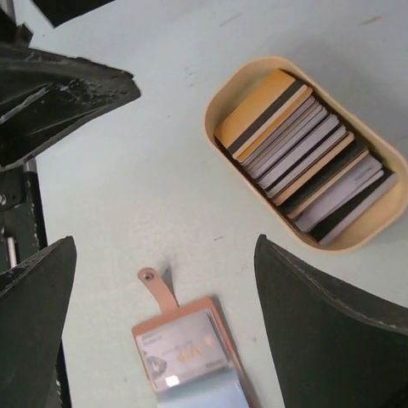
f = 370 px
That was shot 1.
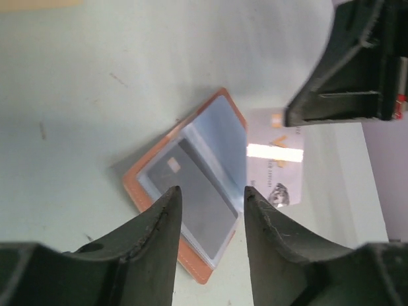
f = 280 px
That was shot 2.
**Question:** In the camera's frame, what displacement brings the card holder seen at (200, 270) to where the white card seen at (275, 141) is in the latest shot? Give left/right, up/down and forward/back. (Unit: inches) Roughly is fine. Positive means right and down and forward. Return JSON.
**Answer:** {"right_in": 2, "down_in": -4, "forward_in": 0}

